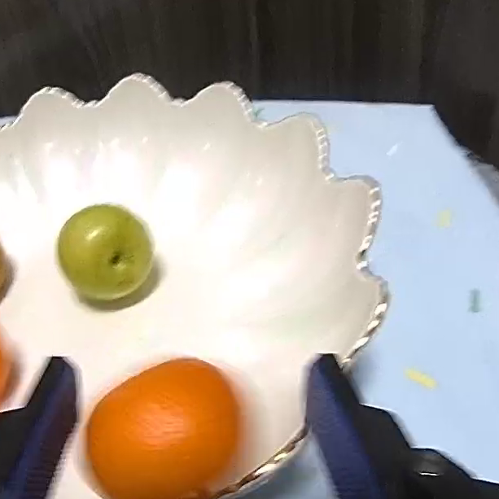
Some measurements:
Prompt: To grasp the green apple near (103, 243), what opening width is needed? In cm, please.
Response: around 4.6cm

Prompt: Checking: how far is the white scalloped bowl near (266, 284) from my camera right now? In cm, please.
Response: around 24.5cm

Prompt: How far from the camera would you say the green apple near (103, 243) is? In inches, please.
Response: around 9.1in

